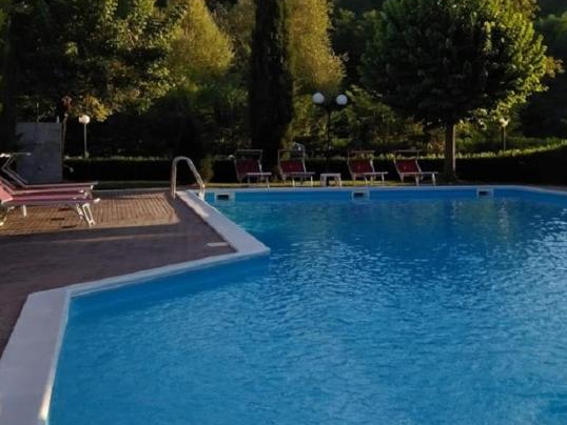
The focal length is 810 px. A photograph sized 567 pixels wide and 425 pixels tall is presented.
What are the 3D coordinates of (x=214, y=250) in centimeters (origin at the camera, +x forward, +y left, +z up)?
(974, 81, -45)

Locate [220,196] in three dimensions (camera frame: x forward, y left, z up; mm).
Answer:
(17707, 1343, 367)

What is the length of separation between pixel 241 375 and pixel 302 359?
0.55m

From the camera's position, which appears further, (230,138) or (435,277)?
(230,138)

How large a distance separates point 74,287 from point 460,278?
13.7ft

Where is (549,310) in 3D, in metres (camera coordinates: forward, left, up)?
(7.46, -2.48, -0.92)

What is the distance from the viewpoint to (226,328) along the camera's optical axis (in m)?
7.17

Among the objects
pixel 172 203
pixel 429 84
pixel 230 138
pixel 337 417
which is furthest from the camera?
pixel 230 138

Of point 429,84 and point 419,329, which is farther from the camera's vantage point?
point 429,84

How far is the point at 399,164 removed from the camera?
20.8 m

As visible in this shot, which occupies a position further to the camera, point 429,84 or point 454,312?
point 429,84

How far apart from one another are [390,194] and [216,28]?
16851 millimetres

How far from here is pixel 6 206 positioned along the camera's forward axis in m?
11.7

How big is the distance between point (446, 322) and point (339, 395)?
79.9 inches

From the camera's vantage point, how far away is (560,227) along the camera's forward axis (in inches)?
520

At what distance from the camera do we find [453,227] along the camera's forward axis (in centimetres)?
1334

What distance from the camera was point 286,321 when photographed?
24.2 feet

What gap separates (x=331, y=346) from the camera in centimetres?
656

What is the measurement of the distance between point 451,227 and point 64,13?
1063cm

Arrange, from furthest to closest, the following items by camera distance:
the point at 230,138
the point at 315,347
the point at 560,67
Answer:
the point at 560,67
the point at 230,138
the point at 315,347

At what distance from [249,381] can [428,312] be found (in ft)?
7.77

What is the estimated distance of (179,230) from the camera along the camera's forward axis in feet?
38.3

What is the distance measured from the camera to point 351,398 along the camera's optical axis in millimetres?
5399
